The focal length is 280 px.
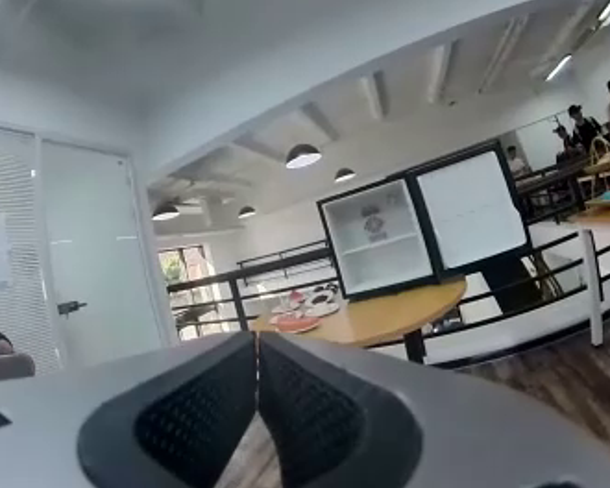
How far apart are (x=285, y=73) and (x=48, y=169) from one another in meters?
1.95

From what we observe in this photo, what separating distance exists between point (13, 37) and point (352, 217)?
9.647 feet

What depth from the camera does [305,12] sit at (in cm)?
173.0

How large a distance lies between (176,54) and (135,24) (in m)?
0.51

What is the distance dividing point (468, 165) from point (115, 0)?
2.91m

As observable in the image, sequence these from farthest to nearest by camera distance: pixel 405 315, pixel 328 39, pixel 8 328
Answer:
1. pixel 328 39
2. pixel 8 328
3. pixel 405 315

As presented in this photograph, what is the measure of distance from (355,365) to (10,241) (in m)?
2.13

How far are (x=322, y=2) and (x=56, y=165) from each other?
2.42 metres

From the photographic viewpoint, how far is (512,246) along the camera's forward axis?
37.13 inches

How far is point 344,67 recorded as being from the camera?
1698 mm

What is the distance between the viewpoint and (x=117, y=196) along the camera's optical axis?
204.8 cm

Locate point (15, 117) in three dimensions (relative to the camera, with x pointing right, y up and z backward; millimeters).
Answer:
(-2062, 847, -1229)

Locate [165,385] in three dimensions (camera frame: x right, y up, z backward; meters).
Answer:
(-0.036, -0.040, -0.068)

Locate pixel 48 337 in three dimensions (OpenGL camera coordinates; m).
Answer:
(-1.575, -0.668, -1.326)

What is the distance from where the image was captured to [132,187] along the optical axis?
2.20m

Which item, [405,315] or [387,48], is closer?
[405,315]

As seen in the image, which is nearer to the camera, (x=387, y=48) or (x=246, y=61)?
(x=387, y=48)

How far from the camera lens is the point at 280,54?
1.84 meters

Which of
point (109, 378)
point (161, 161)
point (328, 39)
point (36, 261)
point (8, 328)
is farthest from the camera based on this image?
point (161, 161)

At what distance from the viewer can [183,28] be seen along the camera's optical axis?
2114mm

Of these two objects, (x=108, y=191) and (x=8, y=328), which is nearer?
(x=8, y=328)

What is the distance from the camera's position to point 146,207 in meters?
2.30

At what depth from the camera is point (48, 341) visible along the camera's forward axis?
4.331 ft
